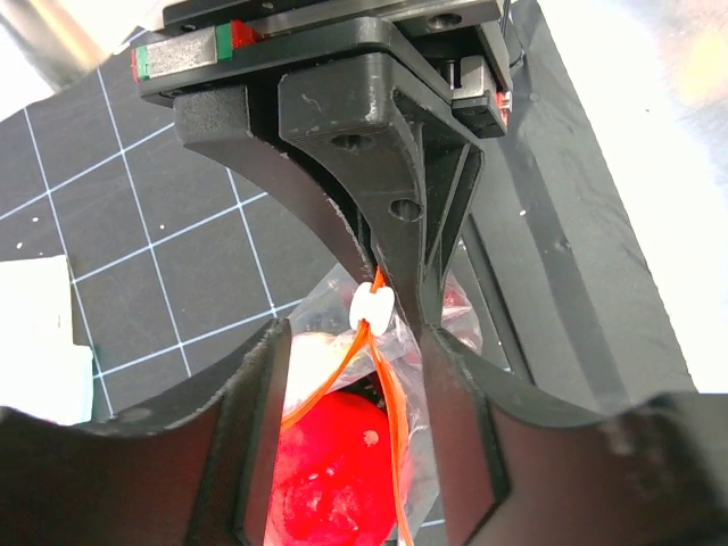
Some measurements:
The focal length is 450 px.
sensor-to-pixel (546,164) distance:
34.0 centimeters.
pixel (232,248) camera distance:
42.0 centimeters.
distance camera to pixel (491,63):
12.0 centimeters.
depth of pixel (303,57):
8.3 centimeters.
further back: pixel (549,236) or pixel (457,495):
Pixel (549,236).
distance from pixel (549,236) to pixel (491,63):
24.6 centimeters.
pixel (142,143) depth from viewpoint:
44.8 centimeters.
range pixel (142,143) to pixel (546,164):
38.3 centimeters.
